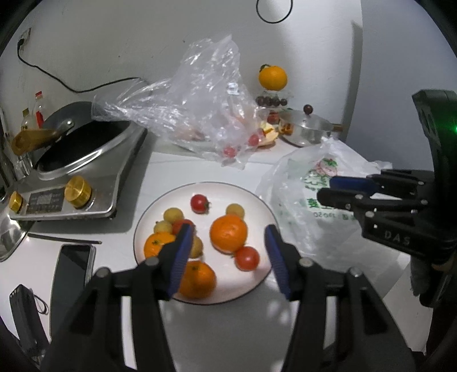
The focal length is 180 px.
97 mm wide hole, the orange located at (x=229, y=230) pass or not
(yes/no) Yes.
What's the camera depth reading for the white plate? 169 mm.
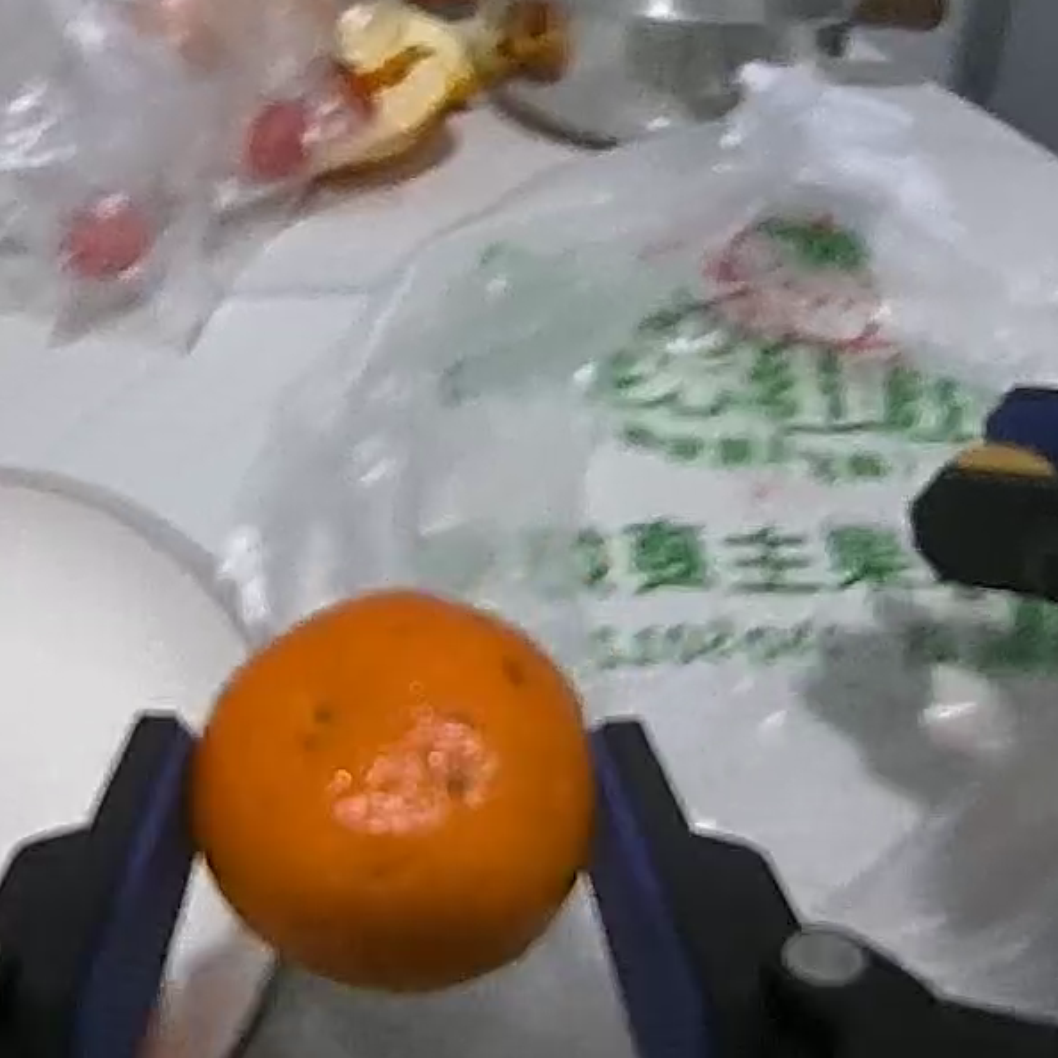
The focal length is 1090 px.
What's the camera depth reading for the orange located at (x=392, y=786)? 101 mm.
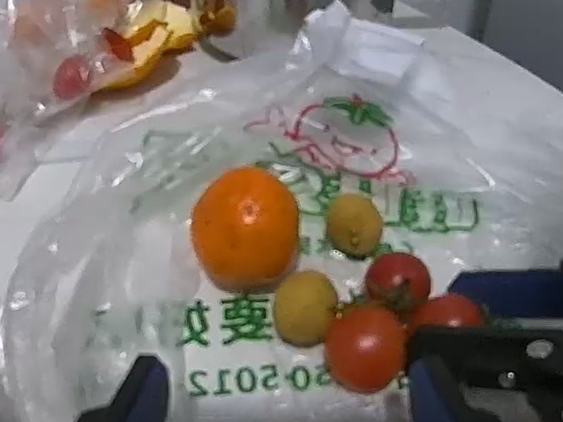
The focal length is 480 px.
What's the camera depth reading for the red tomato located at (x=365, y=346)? 150 mm.
